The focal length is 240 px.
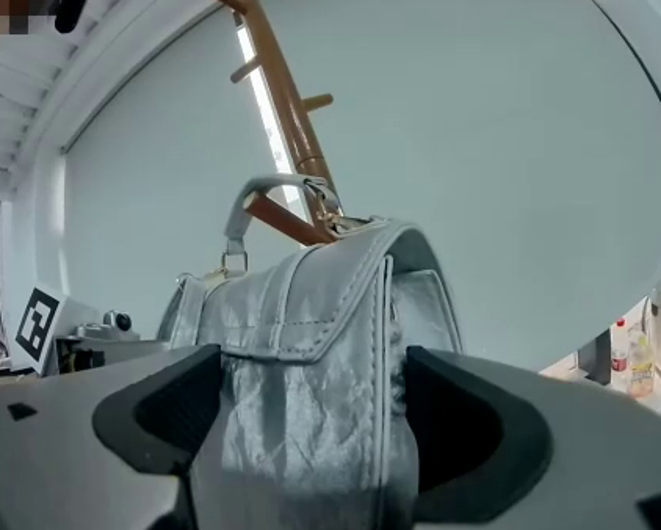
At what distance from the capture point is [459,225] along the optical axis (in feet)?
1.988

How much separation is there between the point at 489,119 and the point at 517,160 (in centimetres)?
14.6

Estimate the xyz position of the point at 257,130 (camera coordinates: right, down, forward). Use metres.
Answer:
(-0.246, -0.457, 0.704)

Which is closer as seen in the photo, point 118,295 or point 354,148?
point 354,148

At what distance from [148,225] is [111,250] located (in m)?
0.334

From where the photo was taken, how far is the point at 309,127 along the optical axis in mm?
219

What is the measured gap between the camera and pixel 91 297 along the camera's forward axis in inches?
38.52

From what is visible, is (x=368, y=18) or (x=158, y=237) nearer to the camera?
(x=368, y=18)

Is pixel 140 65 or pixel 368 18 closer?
pixel 368 18

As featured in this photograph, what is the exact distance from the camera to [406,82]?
0.599m

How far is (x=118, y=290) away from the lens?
913 millimetres

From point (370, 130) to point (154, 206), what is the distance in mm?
910

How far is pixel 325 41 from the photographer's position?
632 mm

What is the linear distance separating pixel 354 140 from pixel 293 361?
70.0cm

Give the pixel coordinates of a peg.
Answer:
[274,215]

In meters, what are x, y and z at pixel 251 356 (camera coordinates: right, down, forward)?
(-0.029, 0.035, 0.084)

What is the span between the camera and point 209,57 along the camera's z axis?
72.7 centimetres

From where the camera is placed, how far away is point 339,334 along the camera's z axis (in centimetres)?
7.6
